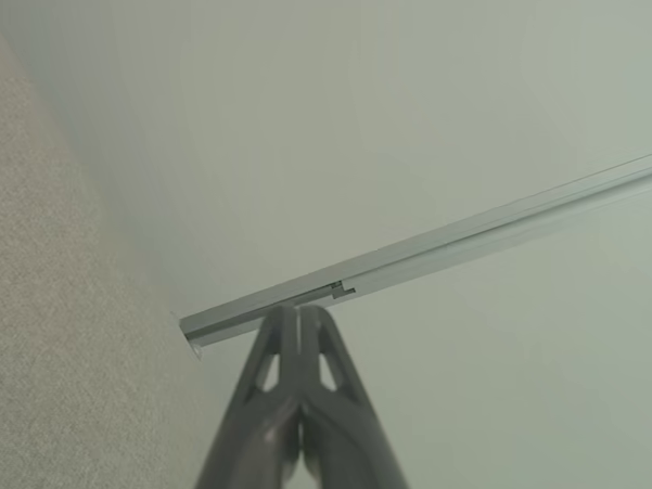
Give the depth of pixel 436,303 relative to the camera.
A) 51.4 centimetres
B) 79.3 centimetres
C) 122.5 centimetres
B
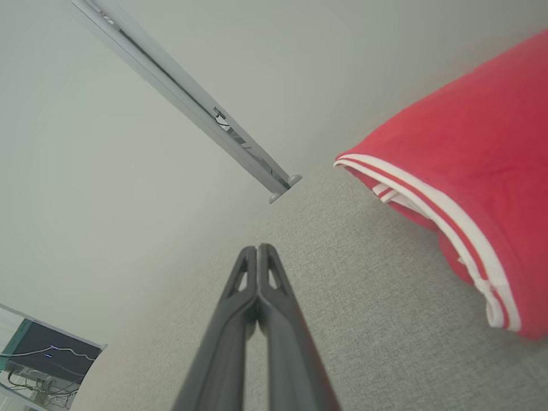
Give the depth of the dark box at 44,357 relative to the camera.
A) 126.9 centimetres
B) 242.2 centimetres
A
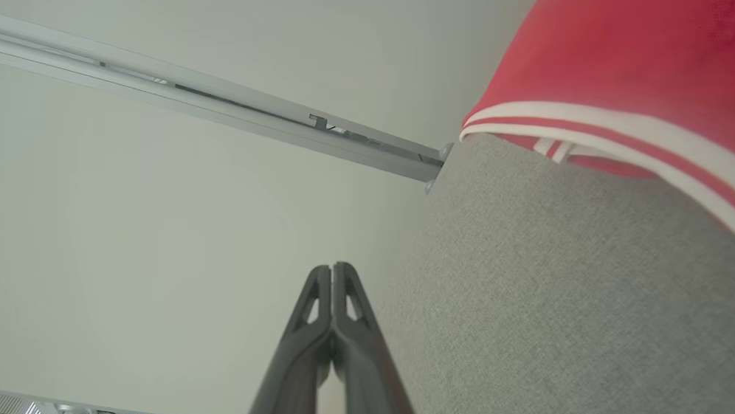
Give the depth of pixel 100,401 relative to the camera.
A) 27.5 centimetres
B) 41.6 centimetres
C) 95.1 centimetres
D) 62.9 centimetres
C
